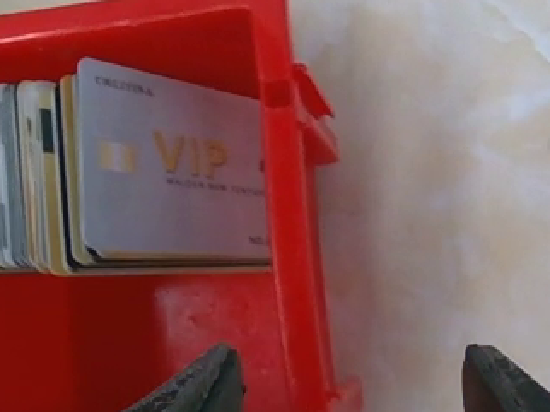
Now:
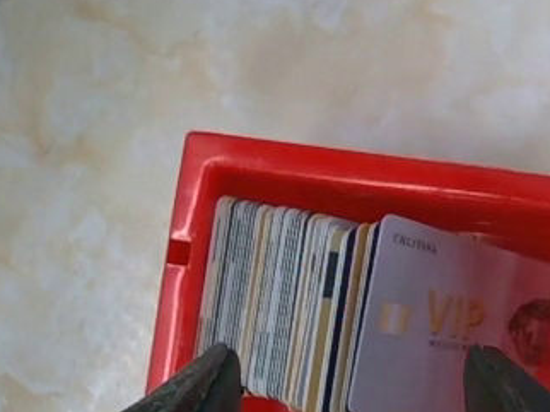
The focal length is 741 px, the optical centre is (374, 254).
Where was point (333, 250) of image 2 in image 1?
[44, 107]
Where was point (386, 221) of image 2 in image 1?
[83, 65]
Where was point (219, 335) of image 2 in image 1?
out of view
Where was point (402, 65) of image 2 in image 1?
out of view
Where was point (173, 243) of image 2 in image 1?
out of view
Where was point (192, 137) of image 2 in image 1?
out of view
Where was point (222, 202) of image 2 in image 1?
out of view
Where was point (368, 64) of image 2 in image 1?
out of view
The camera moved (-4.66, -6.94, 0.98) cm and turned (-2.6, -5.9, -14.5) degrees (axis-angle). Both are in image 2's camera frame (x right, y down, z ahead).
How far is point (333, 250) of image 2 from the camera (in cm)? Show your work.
Match in image 1: (44, 107)
Lens distortion: small
Without the rotation = (44, 107) rotated by (2.6, 5.9, 14.5) degrees = (177, 11)
Parallax in y = 11 − 250 = -239 px
Pixels from centre = 11 − 254 = -243 px
Depth = (focal length × move down − pixels from centre × move ahead) ÷ parallax = (741 × (-6.94) − (-243) × 0.98) ÷ (-239) = (-5142.54 − (-238.14)) ÷ (-239) = -4904.4 ÷ (-239) = 20.5 cm
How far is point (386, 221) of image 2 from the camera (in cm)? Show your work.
Match in image 1: (83, 65)
Lens distortion: small
Without the rotation = (83, 65) rotated by (2.6, 5.9, 14.5) degrees = (223, -21)
Parallax in y = -21 − 221 = -242 px
Pixels from centre = -21 − 254 = -275 px
Depth = (focal length × move down − pixels from centre × move ahead) ÷ parallax = (741 × (-6.94) − (-275) × 0.98) ÷ (-242) = (-5142.54 − (-269.5)) ÷ (-242) = -4873.04 ÷ (-242) = 20.1 cm
